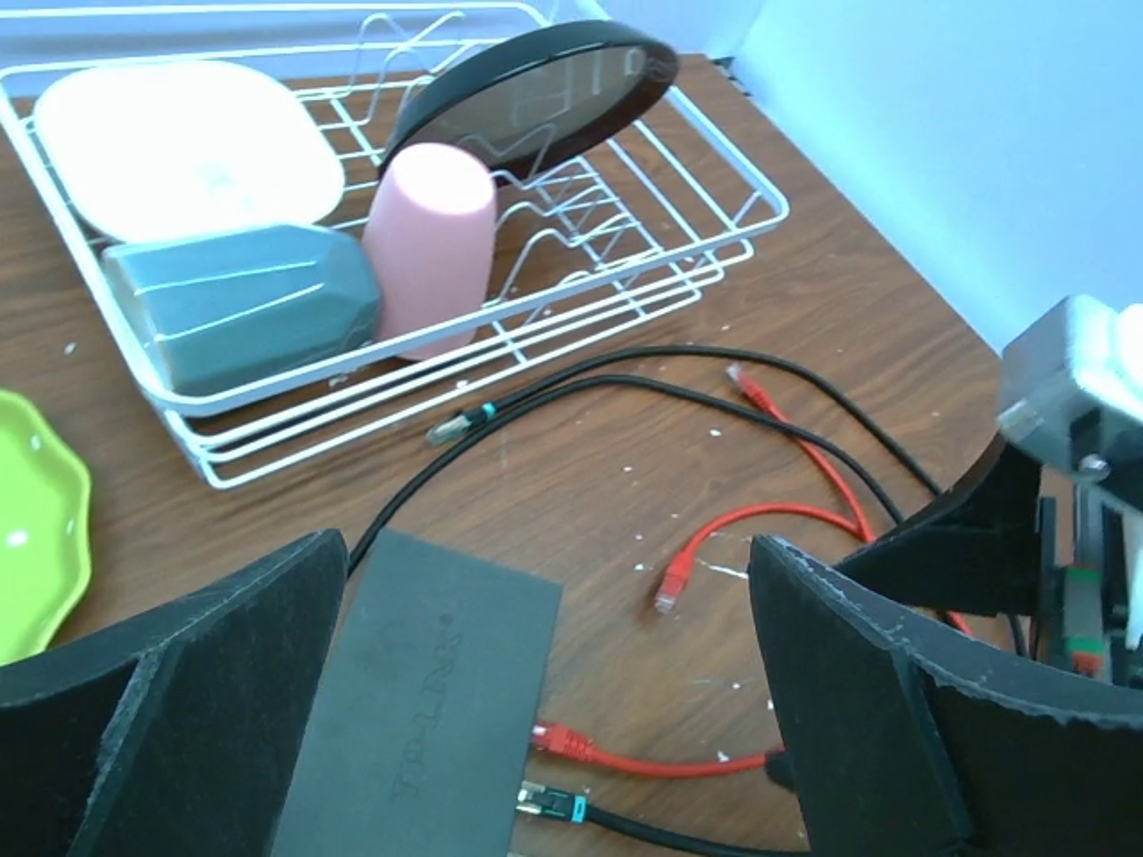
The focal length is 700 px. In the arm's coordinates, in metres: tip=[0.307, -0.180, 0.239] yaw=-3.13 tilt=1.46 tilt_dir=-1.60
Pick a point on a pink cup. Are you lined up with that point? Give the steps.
Pink cup: pixel (431, 231)
Spot straight below the gripper: (419, 741)
Gap right in the image ≈ -0.034 m
Gap up in the image ≈ 0.218 m
Image right, in the arm's axes = (cos(yaw), sin(yaw)) = (cos(-3.13), sin(-3.13)) = (-1.000, -0.012)
Image up, in the arm's axes = (-sin(yaw), cos(yaw)) = (0.012, -1.000)
Move = gap right × image right + gap up × image up = -0.034 × (-1.000, -0.012) + 0.218 × (0.012, -1.000) = (0.037, -0.218) m
New position = tip + move = (0.307, -0.180) + (0.037, -0.218) = (0.344, -0.398) m
Distance to move = √(0.037² + (-0.218)²) = 0.221 m
Lined up (within 0.02 m)? 0.221 ≥ 0.02, so no
